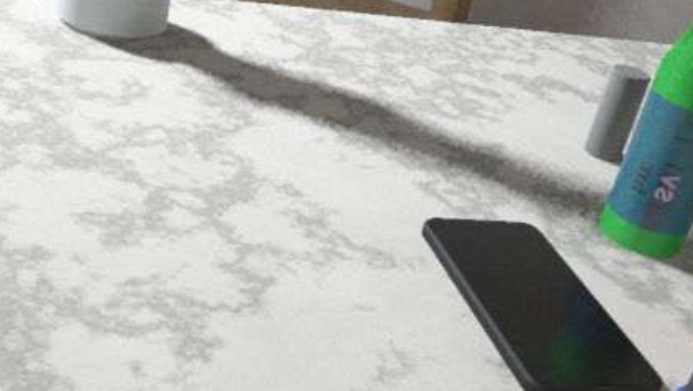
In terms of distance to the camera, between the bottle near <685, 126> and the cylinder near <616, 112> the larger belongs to the cylinder.
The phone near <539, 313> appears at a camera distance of 48.4 cm.
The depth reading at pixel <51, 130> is 55.8 cm.
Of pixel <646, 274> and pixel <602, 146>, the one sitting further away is pixel <602, 146>.
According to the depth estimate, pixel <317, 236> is 52.0 cm from the camera.
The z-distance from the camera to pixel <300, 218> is 53.2 cm.
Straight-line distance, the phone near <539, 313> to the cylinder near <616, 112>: 23.8 cm.
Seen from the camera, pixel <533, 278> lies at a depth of 51.2 cm.
